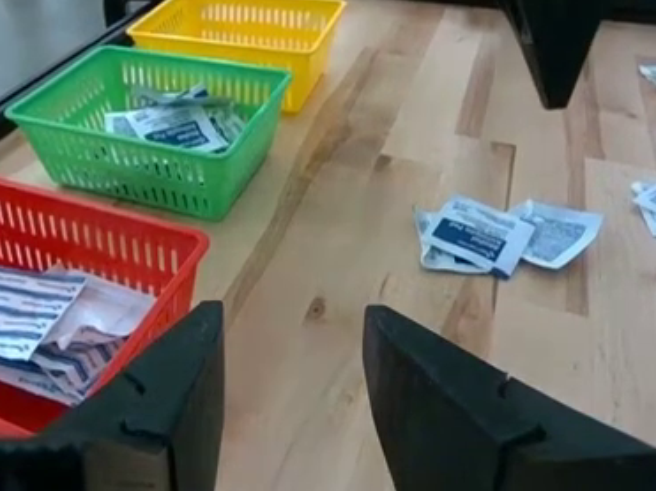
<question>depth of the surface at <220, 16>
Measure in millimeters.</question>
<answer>507 millimeters</answer>
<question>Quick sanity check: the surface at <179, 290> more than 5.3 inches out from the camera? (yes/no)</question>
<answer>yes</answer>
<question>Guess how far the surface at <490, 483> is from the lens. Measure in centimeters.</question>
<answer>6.6 centimeters</answer>
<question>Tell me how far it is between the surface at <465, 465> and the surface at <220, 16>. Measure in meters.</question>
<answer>0.508 meters</answer>
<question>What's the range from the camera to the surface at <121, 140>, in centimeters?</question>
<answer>30.7 centimeters</answer>
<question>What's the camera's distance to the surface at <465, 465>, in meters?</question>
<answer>0.071 meters</answer>
